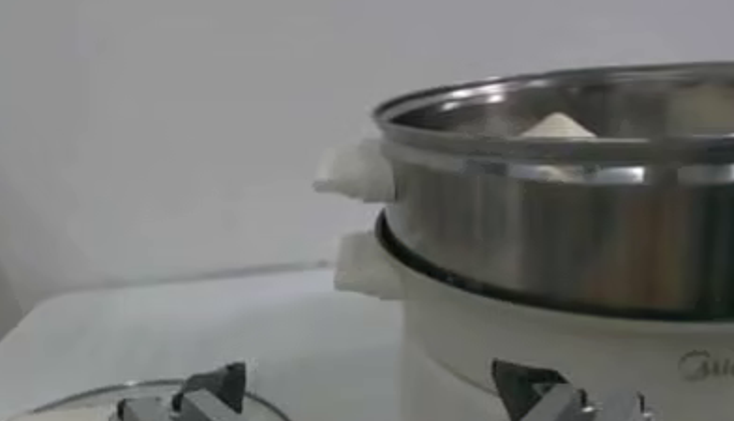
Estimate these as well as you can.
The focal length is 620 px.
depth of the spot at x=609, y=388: 27.2cm
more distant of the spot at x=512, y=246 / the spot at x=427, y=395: the spot at x=427, y=395
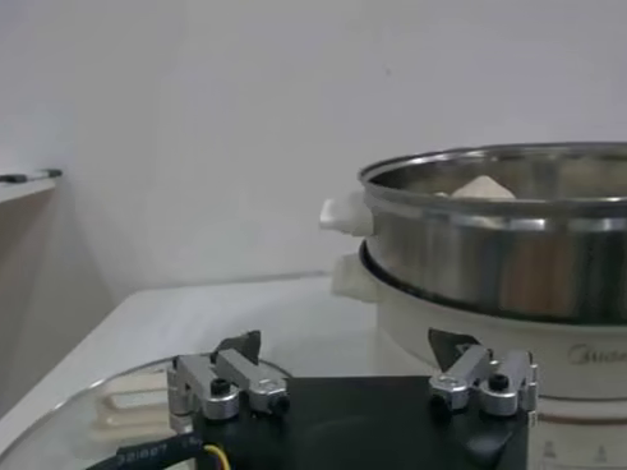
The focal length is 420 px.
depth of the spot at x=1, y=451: 41.4cm
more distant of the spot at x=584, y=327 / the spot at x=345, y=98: the spot at x=345, y=98
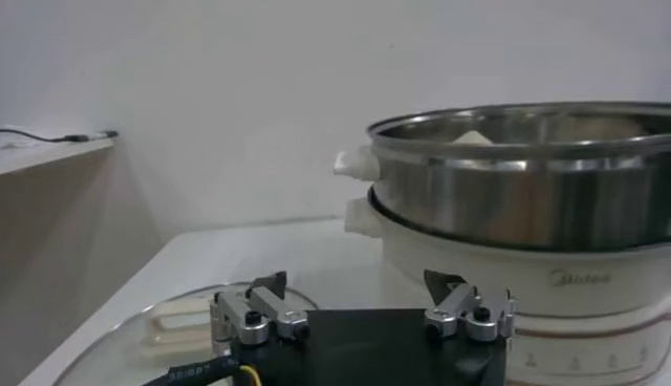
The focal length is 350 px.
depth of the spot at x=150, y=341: 38.0cm
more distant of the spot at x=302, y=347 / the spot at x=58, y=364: the spot at x=58, y=364
